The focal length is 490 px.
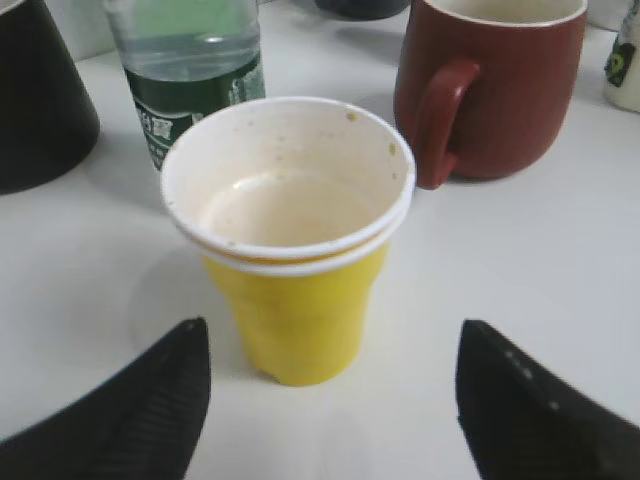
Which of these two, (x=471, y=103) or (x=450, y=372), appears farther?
(x=471, y=103)

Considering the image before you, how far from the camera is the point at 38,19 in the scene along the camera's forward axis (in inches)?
9.54

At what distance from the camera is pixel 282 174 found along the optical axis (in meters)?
0.170

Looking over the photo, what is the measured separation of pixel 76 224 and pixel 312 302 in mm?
159

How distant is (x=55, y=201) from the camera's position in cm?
25.3

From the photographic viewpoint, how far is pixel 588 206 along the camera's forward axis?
24.8cm

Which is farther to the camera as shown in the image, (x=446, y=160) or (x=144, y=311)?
(x=446, y=160)

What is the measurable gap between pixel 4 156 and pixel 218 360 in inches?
6.13

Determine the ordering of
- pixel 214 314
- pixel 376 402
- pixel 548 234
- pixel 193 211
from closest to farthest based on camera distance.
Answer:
pixel 193 211 < pixel 376 402 < pixel 214 314 < pixel 548 234

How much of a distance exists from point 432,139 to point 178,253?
0.125 m

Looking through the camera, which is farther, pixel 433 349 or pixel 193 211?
pixel 433 349

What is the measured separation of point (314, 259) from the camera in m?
0.121

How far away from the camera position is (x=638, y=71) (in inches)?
11.91

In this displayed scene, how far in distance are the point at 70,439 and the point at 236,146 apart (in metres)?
0.108

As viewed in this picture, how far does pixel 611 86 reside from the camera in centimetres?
32.0

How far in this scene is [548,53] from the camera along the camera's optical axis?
217 millimetres

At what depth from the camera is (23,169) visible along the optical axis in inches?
9.95

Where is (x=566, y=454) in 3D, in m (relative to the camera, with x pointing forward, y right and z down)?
(0.071, 0.035, 0.033)

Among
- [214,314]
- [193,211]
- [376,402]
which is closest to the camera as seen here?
[193,211]

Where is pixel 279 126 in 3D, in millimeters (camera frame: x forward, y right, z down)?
(164, -14, -32)

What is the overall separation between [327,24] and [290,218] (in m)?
0.300

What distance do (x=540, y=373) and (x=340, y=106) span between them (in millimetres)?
103

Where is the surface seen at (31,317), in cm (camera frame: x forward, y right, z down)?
(20.0, -11.6, 3.8)
